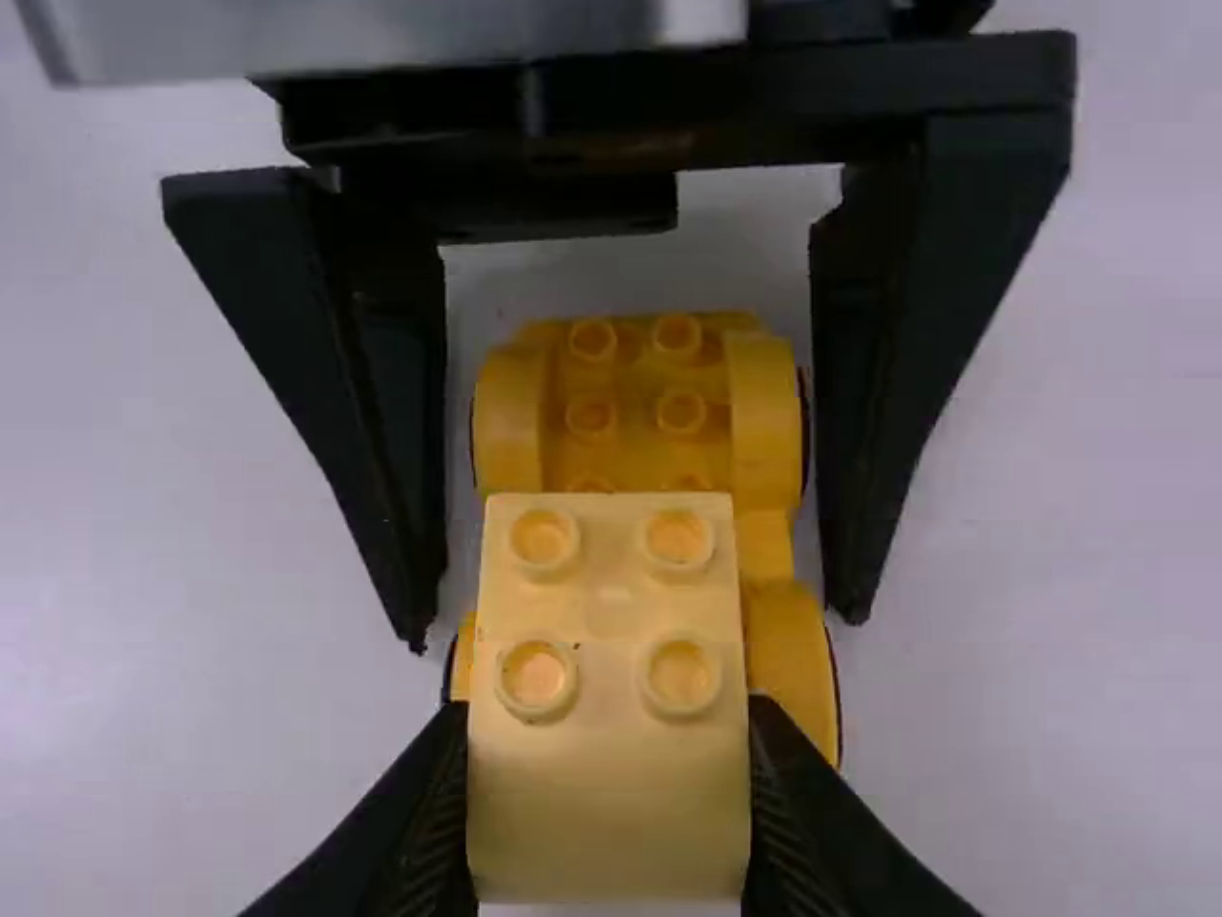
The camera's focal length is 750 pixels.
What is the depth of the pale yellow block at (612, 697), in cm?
8.7
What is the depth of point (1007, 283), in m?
0.102
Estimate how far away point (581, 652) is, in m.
0.089
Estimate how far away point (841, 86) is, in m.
0.093
